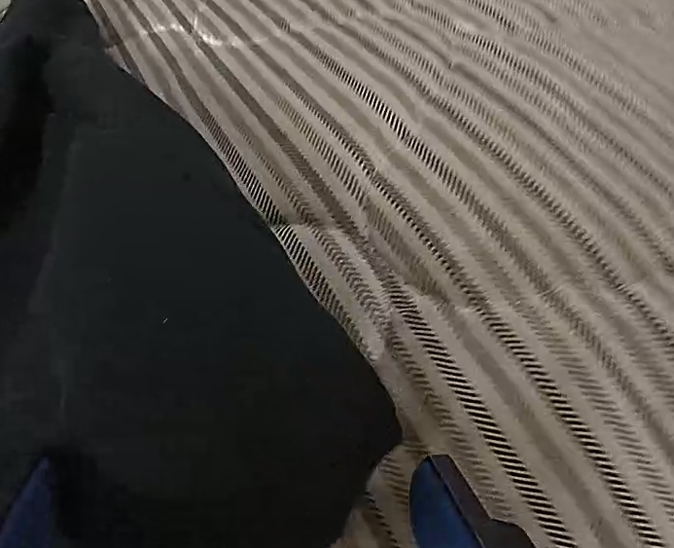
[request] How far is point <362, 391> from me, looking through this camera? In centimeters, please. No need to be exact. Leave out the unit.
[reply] 12
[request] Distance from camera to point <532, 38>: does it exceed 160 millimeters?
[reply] yes
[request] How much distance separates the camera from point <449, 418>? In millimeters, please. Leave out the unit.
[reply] 140
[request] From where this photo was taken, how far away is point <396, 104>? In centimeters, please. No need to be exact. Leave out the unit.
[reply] 20
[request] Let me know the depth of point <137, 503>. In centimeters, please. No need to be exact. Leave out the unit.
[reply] 10
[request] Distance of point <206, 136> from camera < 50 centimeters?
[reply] yes
